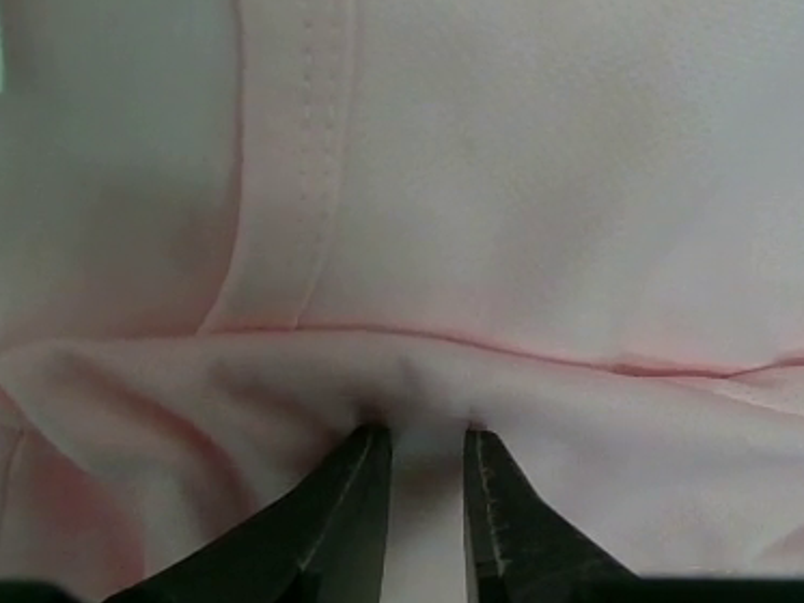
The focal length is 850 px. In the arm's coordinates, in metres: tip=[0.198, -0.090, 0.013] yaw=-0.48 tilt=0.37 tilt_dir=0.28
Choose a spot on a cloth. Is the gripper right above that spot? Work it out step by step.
Cloth: at (712, 160)
Going straight down, the gripper lands at: (422, 446)
Offset right in the image ≈ 0.048 m
Offset up in the image ≈ 0.048 m
Image right, in the arm's axes = (cos(yaw), sin(yaw)) = (cos(-0.48), sin(-0.48)) = (0.887, -0.462)
Image up, in the arm's axes = (-sin(yaw), cos(yaw)) = (0.462, 0.887)
Move = offset right · image right + offset up · image up = 0.048 · (0.887, -0.462) + 0.048 · (0.462, 0.887) = (0.065, 0.020) m
Target = tip + move = (0.198, -0.090) + (0.065, 0.020) = (0.263, -0.070) m
Distance to move = √(0.065² + 0.020²) = 0.068 m
Lined up (within 0.02 m)? 0.068 ≥ 0.02, so no
